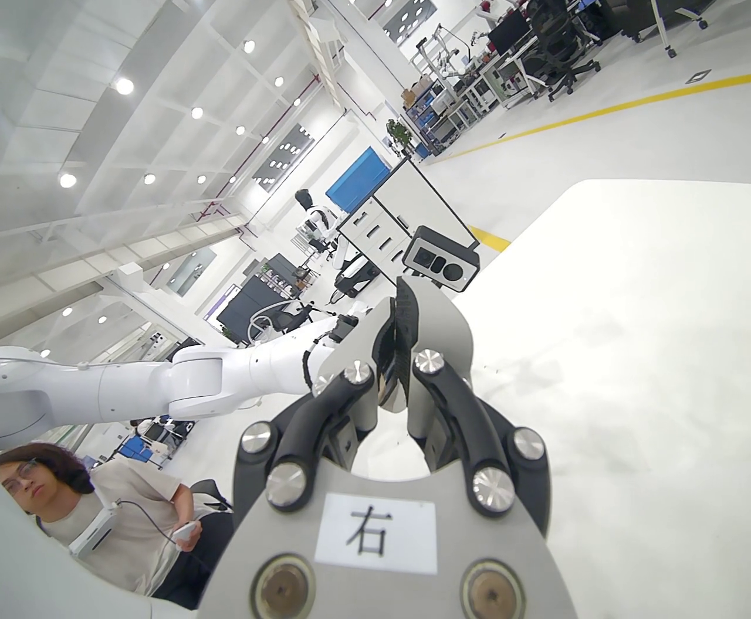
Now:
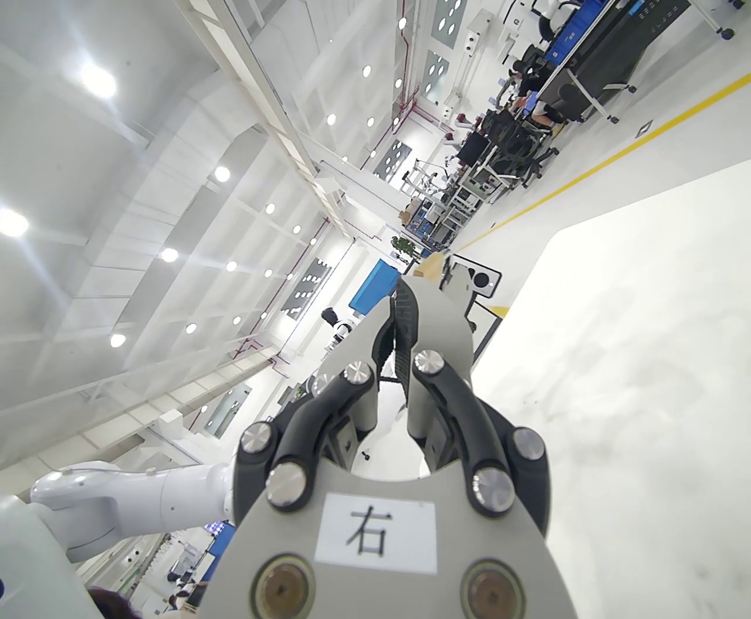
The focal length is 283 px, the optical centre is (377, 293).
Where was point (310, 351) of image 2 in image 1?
[281, 229]
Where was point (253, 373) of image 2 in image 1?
[218, 239]
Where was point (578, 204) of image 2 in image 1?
[598, 139]
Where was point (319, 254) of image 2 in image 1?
[302, 120]
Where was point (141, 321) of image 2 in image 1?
[93, 162]
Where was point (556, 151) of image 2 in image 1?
[598, 67]
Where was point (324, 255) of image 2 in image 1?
[308, 123]
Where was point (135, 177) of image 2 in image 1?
out of view
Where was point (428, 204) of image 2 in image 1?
[438, 88]
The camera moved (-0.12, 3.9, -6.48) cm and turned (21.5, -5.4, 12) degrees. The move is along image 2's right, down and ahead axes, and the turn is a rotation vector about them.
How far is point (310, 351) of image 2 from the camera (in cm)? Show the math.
In image 1: (281, 229)
Lens distortion: small
Without the rotation = (281, 229) rotated by (-21.5, 5.4, -12) degrees = (310, 354)
Parallax in y = 354 - 351 = 3 px, too small to triangulate
Depth ≈ 600.3 cm
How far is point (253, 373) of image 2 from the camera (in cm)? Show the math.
In image 1: (218, 239)
Lens distortion: small
Without the rotation = (218, 239) rotated by (-21.5, 5.4, -12) degrees = (252, 377)
Parallax in y = 377 - 373 = 4 px, too small to triangulate
Depth ≈ 583.7 cm
